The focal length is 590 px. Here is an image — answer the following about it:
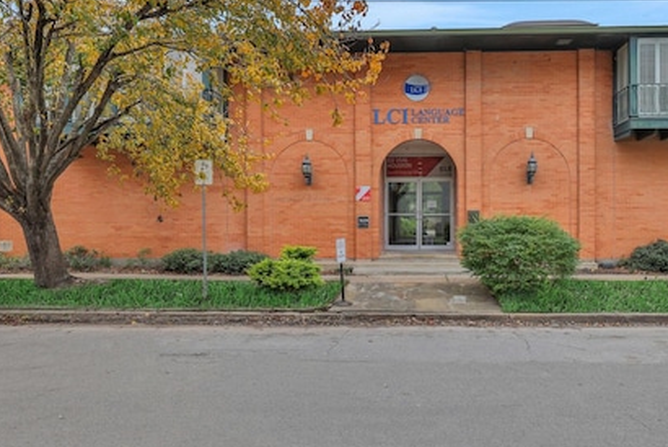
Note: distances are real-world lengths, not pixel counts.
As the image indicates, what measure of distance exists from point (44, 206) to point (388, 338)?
7567 mm

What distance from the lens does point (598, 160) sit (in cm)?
1541

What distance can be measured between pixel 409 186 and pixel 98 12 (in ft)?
33.2

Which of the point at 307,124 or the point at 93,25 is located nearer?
the point at 93,25

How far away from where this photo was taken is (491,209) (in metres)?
15.8

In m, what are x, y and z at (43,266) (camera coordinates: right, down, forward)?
(-5.57, 0.85, 12.17)

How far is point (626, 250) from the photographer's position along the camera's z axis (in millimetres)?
15227

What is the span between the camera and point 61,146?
12.2m

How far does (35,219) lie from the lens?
471 inches

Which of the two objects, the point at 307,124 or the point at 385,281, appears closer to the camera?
the point at 385,281

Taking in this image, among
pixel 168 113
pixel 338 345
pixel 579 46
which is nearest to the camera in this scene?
pixel 338 345

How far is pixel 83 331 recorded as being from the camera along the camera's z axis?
369 inches

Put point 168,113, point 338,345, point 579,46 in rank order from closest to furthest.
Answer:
point 338,345 → point 168,113 → point 579,46

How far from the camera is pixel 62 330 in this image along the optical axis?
958 centimetres

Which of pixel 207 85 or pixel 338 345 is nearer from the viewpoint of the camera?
pixel 338 345

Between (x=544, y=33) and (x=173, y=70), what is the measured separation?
375 inches

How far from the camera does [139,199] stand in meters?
17.2

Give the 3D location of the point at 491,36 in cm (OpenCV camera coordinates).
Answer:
(405, -479, 1476)

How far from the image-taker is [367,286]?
12460 mm

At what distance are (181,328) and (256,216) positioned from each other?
748cm

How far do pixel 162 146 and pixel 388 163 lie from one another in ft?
24.5

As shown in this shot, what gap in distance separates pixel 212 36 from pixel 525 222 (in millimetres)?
6274

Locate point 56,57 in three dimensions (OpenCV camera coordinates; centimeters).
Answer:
(-538, -324, 1234)
